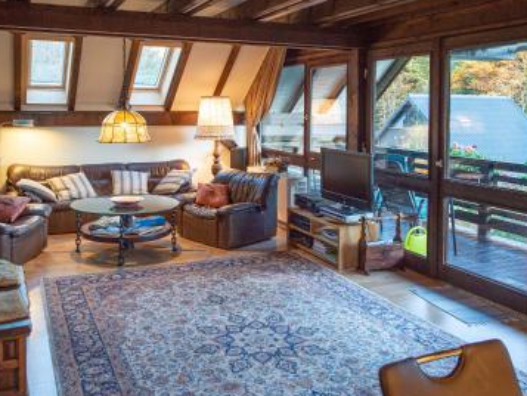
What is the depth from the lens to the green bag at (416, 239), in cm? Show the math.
Edge pixels: (420, 225), (420, 256)
True size across the view ≈ 30.4 cm
Apparent size = 256 - 225 = 31 px
Focal length ≈ 600 px
Distance from the camera = focal length * true size / apparent size = 600 * 30.4 / 31 = 588.4 cm
